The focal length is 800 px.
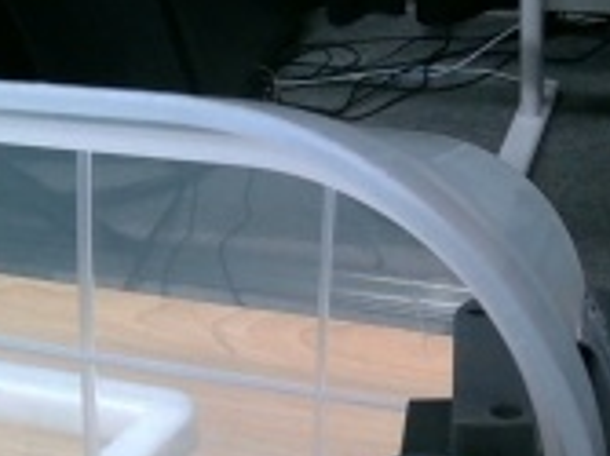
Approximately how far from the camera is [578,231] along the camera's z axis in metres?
1.378

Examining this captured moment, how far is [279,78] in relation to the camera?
1955 mm

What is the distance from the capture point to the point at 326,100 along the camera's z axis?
185.5 centimetres

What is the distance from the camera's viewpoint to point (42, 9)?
147.6 centimetres

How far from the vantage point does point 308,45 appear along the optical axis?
2.062 m

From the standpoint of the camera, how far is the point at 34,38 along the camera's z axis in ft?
4.951

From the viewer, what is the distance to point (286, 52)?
201.4 centimetres
